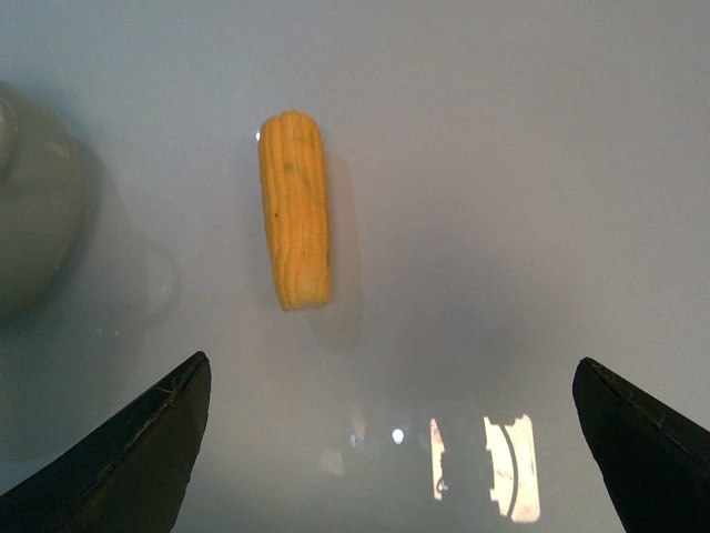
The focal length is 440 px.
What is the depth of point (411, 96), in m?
0.385
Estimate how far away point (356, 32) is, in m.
0.411
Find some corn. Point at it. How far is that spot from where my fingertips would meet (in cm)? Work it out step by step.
Where the fingertips would meet: pixel (389, 371), depth ~ 10.0 cm
Corn: pixel (296, 212), depth ~ 31.3 cm
Forward = object depth - fingertip depth = 31.3 - 10.0 = 21.3 cm
Right of the fingertips ~ -4.9 cm
Down from the fingertips ~ -6.4 cm
Straight-line distance = sqrt(forward**2 + right**2 + down**2) = sqrt(21.3**2 + (-4.9)**2 + (-6.4)**2) = 22.8 cm
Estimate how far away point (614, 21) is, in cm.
37.3
